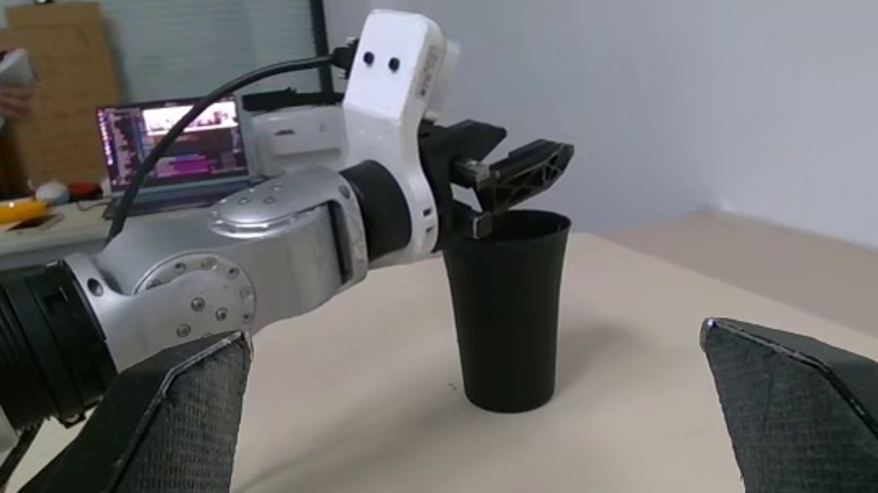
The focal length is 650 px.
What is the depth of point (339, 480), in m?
0.357
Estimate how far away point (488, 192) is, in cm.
33.3
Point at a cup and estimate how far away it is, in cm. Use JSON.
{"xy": [503, 333], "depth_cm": 38.6}
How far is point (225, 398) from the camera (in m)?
0.092
